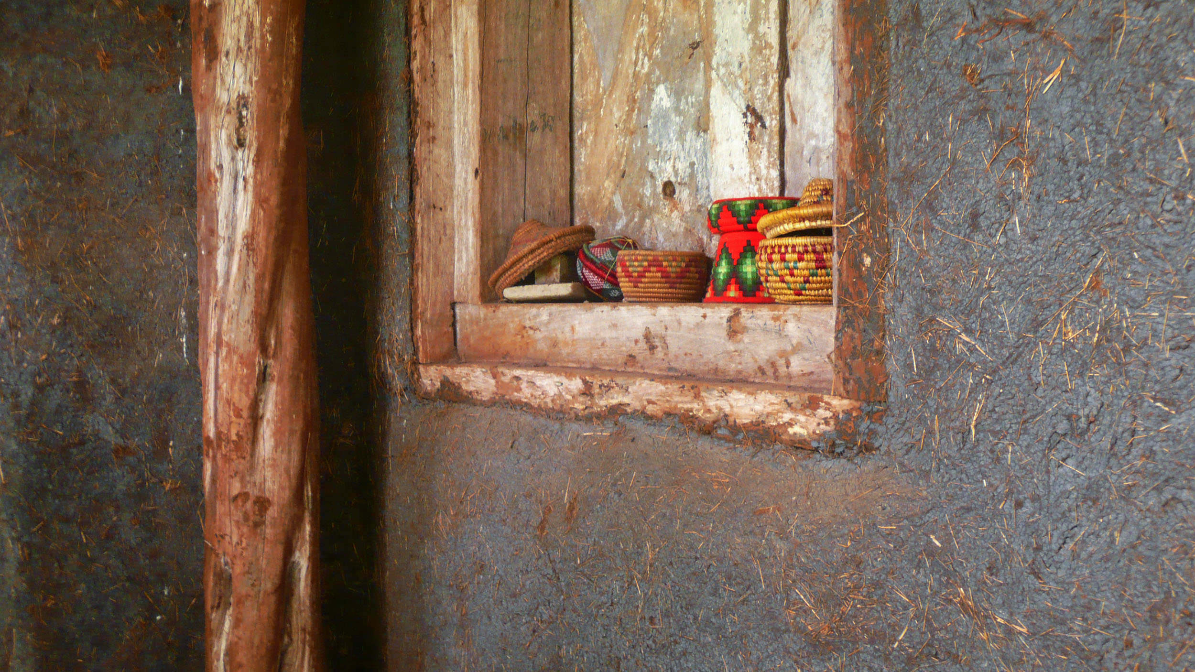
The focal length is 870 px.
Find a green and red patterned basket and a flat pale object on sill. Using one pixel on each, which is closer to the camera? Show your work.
Green and red patterned basket: pixel (744, 212), depth ≈ 111.1 cm
Flat pale object on sill: pixel (546, 293), depth ≈ 130.1 cm
Compare the depths: 111.1 < 130.1
Closer: green and red patterned basket
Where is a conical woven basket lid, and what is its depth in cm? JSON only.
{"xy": [537, 249], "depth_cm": 132.1}
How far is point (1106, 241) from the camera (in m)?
0.682
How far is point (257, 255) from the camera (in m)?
1.274
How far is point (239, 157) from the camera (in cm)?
125.8
